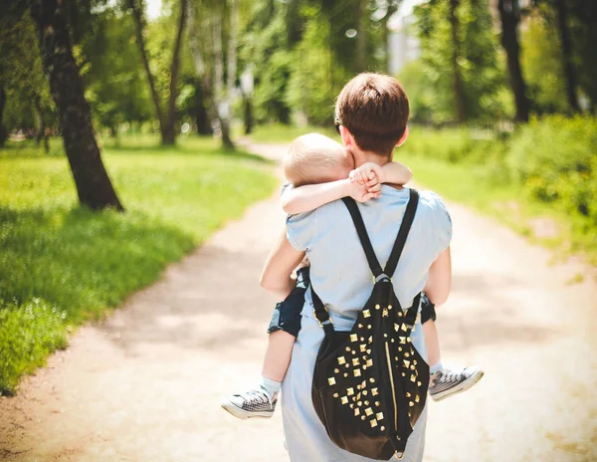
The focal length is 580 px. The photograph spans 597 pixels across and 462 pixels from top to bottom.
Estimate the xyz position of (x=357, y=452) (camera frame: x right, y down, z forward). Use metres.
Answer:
(0.21, 0.78, 2.06)

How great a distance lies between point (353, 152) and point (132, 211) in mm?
7631

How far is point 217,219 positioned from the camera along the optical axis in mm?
10766

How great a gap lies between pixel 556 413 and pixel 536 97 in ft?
174

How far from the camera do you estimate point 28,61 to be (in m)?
5.56

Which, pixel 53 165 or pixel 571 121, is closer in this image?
pixel 53 165

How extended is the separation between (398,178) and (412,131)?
26.6 m

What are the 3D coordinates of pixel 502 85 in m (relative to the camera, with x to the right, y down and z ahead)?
(16.99, -12.11, 48.50)

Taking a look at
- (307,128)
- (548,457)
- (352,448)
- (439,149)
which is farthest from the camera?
(307,128)

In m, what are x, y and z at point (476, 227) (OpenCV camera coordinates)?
(3.23, -0.06, 10.62)

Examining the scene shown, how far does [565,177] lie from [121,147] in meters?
15.5

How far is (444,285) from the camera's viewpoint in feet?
7.63

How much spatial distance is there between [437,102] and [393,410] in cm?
5014

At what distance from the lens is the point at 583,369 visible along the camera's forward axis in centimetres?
449

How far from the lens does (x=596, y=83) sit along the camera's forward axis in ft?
85.0

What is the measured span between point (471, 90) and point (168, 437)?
4540 cm

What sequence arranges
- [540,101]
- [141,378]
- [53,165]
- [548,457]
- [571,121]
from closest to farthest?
[548,457] → [141,378] → [53,165] → [571,121] → [540,101]

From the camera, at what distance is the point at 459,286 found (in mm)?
7031

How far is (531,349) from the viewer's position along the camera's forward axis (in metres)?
4.97

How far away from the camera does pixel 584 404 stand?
12.9ft

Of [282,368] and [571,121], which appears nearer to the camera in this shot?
[282,368]

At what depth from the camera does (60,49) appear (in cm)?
743
